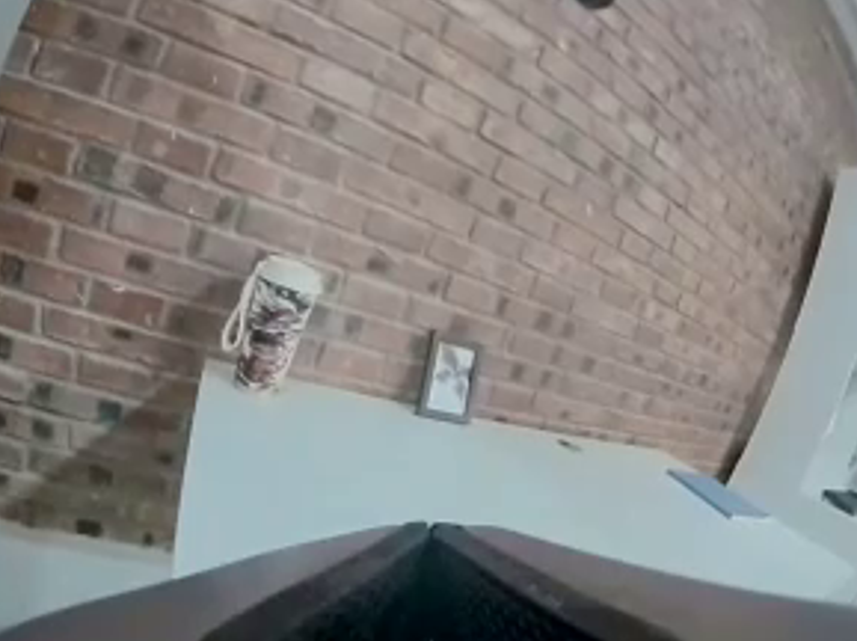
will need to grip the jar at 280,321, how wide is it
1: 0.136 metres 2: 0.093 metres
2

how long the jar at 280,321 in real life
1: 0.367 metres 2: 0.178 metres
2

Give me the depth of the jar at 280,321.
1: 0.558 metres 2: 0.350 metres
1

